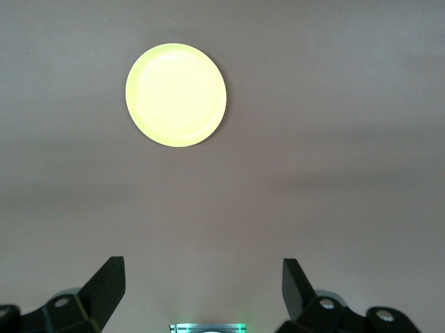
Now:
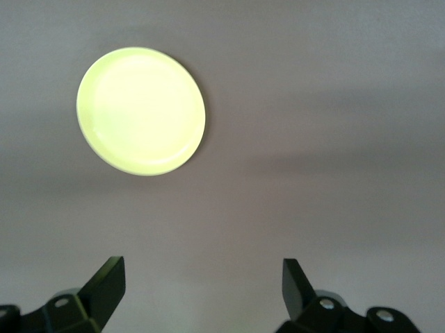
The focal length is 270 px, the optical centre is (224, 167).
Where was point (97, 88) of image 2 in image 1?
[142, 74]
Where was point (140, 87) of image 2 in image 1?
[176, 76]
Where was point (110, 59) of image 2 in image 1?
[155, 52]
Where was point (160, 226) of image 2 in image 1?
[181, 195]
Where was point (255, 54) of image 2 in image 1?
[267, 54]
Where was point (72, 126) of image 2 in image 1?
[118, 104]
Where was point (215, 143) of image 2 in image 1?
[231, 124]
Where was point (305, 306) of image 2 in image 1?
on the gripper
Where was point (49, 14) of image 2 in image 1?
[112, 17]
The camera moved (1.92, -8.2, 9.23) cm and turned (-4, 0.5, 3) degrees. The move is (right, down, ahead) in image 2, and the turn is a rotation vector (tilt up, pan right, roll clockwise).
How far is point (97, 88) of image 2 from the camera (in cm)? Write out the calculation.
Same point in image 1: (142, 74)
Lens distortion: small
Without the rotation = (142, 74) rotated by (4, -0.5, -3) degrees = (132, 57)
Parallax in x = 132 − 97 = 35 px
Pixels from centre = 132 − 224 = -92 px
Depth = (focal length × move right − pixels from centre × move ahead) ÷ parallax = (270 × 1.92 − (-92) × 9.23) ÷ 35 = (518.4 − (-849.16)) ÷ 35 = 1367.56 ÷ 35 = 39.1 cm
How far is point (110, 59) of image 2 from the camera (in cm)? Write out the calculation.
Same point in image 1: (155, 52)
Lens distortion: small
Without the rotation = (155, 52) rotated by (4, -0.5, -3) degrees = (144, 33)
Parallax in x = 144 − 110 = 34 px
Pixels from centre = 144 − 224 = -80 px
Depth = (focal length × move right − pixels from centre × move ahead) ÷ parallax = (270 × 1.92 − (-80) × 9.23) ÷ 34 = (518.4 − (-738.4)) ÷ 34 = 1256.8 ÷ 34 = 37.0 cm
